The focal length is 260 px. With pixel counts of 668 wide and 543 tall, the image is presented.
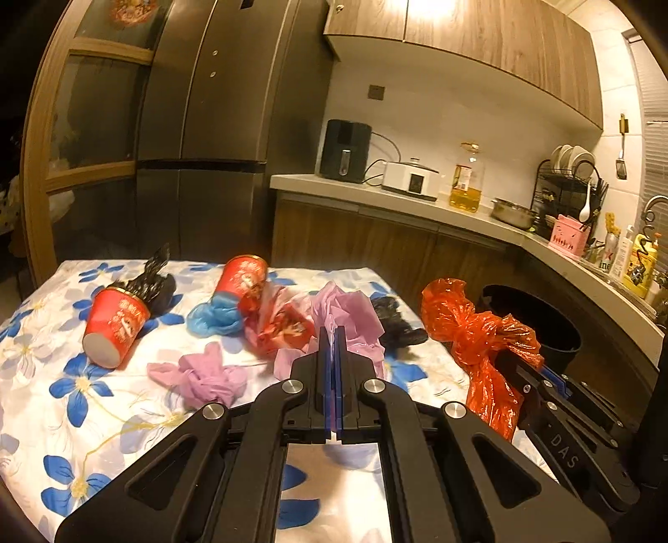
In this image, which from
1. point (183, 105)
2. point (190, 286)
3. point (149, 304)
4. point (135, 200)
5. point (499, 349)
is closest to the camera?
point (499, 349)

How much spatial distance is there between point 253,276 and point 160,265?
0.500 ft

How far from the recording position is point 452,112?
1118mm

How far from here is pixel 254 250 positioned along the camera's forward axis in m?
0.94

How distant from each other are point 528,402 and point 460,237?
848 millimetres

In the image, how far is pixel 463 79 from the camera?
967mm

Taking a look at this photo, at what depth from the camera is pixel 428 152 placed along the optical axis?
123.5 cm

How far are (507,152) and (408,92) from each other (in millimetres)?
665

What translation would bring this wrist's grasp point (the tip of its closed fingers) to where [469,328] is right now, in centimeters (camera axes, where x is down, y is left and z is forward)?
(0.5, -9.8, 3.3)

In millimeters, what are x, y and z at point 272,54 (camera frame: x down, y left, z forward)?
(-734, 199, 617)

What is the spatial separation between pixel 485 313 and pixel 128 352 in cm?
36.2

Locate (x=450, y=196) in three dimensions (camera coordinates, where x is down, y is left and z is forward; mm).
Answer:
(-388, -592, 1162)

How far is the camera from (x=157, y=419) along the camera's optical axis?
16.6 cm

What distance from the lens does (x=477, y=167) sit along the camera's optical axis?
1.03 m

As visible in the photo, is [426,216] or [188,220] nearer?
[426,216]

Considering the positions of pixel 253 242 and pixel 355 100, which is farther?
pixel 355 100

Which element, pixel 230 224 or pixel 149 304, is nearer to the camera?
pixel 149 304

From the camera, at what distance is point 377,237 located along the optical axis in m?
0.92

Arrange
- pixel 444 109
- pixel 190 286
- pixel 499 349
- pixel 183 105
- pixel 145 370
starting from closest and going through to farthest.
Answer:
pixel 499 349
pixel 145 370
pixel 190 286
pixel 183 105
pixel 444 109

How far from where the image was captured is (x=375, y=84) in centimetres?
115.5

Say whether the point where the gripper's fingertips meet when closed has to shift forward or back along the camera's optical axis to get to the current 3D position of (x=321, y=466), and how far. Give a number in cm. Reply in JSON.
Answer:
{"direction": "forward", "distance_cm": 4.0}

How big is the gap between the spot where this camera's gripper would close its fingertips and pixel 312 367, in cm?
3.8

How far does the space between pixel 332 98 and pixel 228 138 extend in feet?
2.61

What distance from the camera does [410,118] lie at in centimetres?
119.0

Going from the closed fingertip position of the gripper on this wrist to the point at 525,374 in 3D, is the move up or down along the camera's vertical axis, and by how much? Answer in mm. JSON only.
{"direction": "down", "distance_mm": 28}

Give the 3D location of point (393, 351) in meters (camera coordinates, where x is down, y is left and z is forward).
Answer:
(0.108, -0.086, 0.341)

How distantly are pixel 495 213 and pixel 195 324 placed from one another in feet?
4.54
